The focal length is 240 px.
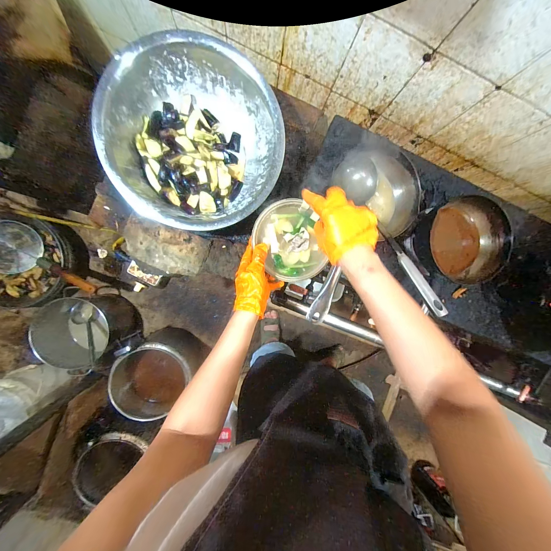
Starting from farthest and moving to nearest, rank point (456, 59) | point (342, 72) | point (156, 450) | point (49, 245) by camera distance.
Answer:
point (49, 245), point (342, 72), point (456, 59), point (156, 450)

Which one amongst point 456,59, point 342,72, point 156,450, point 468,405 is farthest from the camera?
point 342,72

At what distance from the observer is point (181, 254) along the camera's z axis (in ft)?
2.204

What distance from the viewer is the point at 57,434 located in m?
1.055

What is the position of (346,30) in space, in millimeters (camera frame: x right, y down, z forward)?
(148, -508, 494)

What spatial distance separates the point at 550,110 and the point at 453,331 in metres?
0.562

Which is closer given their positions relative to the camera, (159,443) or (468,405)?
(468,405)

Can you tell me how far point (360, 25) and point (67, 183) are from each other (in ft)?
5.184

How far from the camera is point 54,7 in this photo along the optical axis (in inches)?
25.99

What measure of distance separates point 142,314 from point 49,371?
45.7 centimetres

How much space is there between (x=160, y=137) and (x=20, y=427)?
4.020 ft

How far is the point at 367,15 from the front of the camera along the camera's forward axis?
45.7 cm

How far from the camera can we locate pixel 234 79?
0.559 meters

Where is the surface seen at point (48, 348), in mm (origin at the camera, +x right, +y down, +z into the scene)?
(-1090, 352, 1141)

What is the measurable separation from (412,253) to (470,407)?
44.3 centimetres

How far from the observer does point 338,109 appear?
2.324ft

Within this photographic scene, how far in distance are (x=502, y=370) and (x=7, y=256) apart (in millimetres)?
2190

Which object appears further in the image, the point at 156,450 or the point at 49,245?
the point at 49,245

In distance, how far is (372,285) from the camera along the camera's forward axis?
0.333 meters

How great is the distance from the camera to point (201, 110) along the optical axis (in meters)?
0.615

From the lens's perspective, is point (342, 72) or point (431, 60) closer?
point (431, 60)

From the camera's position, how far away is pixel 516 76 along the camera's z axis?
0.451 m

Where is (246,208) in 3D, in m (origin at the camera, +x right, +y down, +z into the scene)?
(-0.068, -0.156, 0.556)
